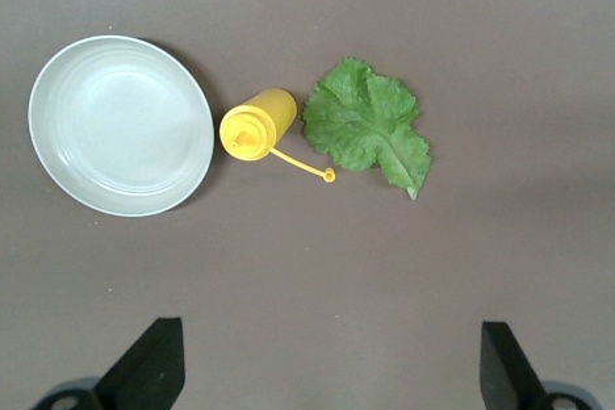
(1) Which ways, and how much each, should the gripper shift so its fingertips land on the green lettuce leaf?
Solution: 0cm to the right, 5cm up, 39cm forward
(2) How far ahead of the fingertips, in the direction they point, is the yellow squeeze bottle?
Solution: 26cm
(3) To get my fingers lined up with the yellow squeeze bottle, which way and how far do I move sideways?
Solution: 8cm to the left
